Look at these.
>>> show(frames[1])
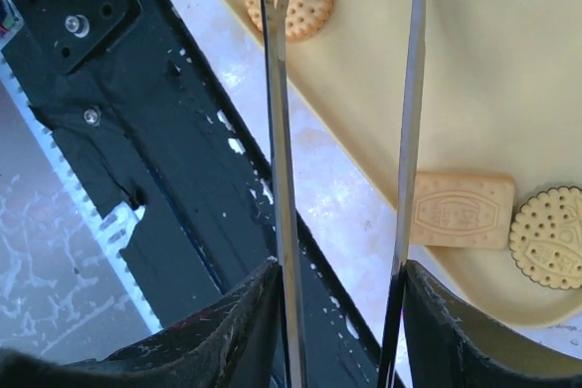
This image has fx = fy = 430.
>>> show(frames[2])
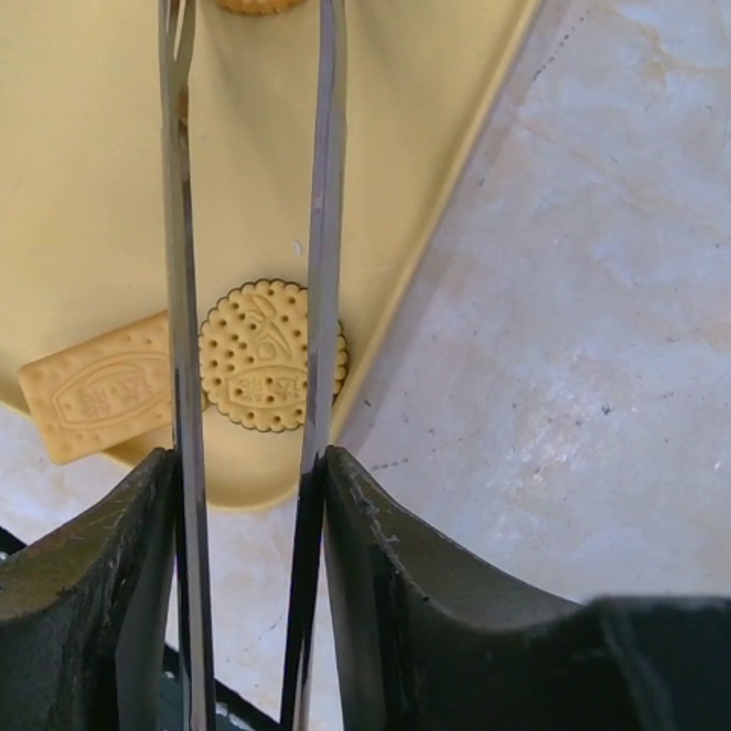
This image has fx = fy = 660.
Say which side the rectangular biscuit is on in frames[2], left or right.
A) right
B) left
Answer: B
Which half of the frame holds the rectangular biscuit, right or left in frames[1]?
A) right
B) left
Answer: A
